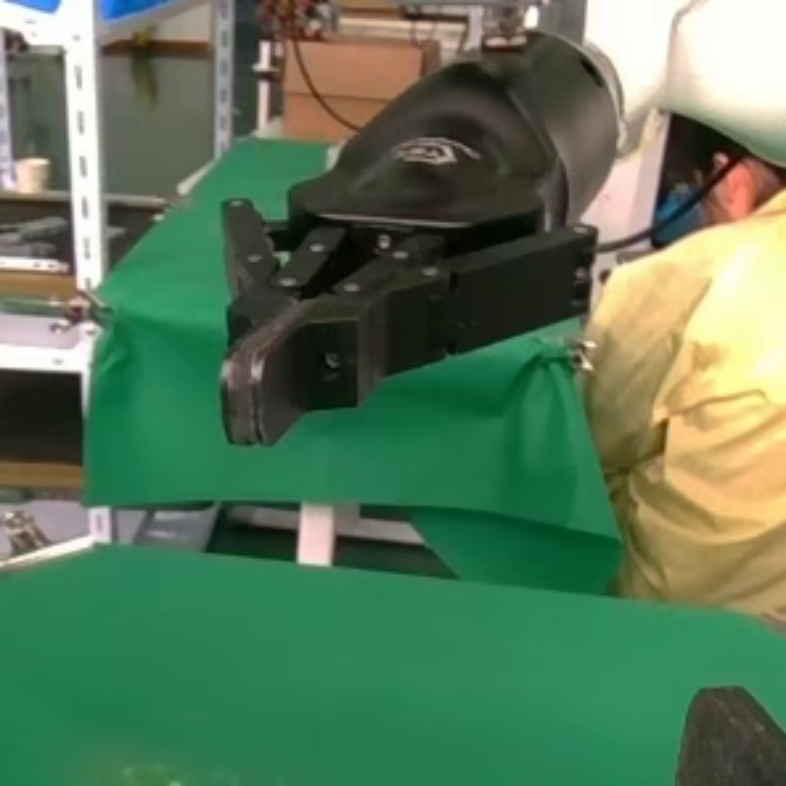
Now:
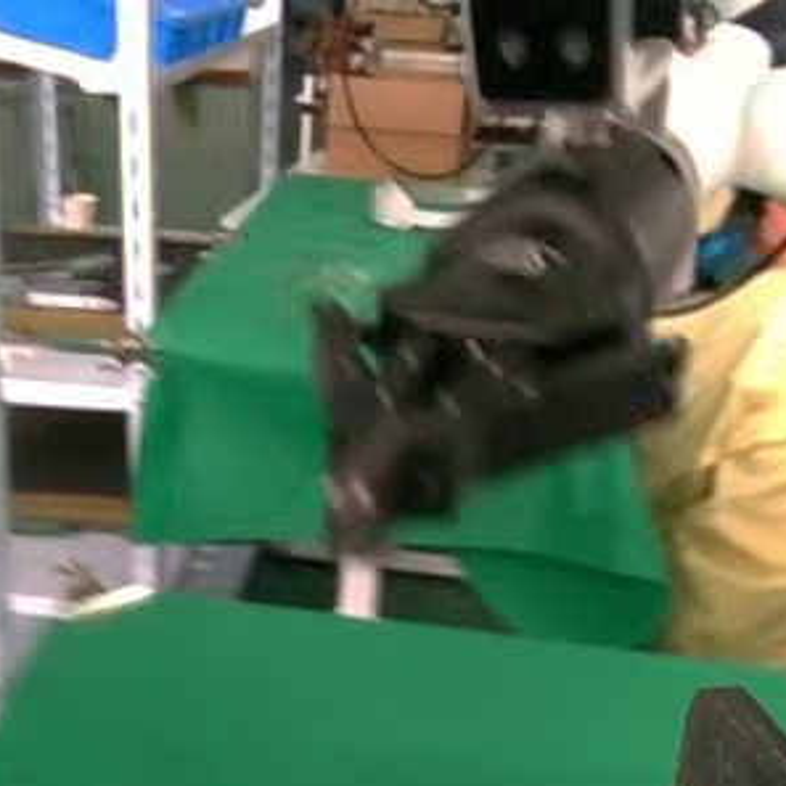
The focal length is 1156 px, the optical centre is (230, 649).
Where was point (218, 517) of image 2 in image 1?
[171, 475]
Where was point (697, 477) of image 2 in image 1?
[648, 435]
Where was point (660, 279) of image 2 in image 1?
[579, 184]
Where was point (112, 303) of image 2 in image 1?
[62, 264]
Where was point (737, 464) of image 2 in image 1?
[687, 420]
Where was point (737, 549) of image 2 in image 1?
[688, 504]
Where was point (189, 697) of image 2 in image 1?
[133, 643]
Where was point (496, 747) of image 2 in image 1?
[441, 688]
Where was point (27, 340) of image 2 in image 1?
out of view
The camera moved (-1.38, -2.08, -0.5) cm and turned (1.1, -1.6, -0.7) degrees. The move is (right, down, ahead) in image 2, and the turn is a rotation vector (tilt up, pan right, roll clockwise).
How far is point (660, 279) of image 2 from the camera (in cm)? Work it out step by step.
In image 1: (579, 184)
Lens distortion: small
Without the rotation = (579, 184) rotated by (-1.1, 1.6, 0.7) degrees = (617, 210)
Shift in y = 210 - 279 = -69 px
Pixels from centre = 210 - 649 = -439 px
Depth = (focal length * move down - pixels from centre * move ahead) / shift = (1156 * (-2.08) - (-439) * (-0.5)) / (-69) = (-2404.48 - 219.5) / (-69) = -2623.98 / (-69) = 38.0 cm
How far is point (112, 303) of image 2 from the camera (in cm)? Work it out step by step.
In image 1: (62, 264)
Lens distortion: small
Without the rotation = (62, 264) rotated by (-1.1, 1.6, 0.7) degrees = (100, 288)
Shift in y = 288 - 303 = -15 px
Pixels from centre = 288 - 649 = -361 px
Depth = (focal length * move down - pixels from centre * move ahead) / shift = (1156 * (-2.08) - (-361) * (-0.5)) / (-15) = (-2404.48 - 180.5) / (-15) = -2584.98 / (-15) = 172.3 cm
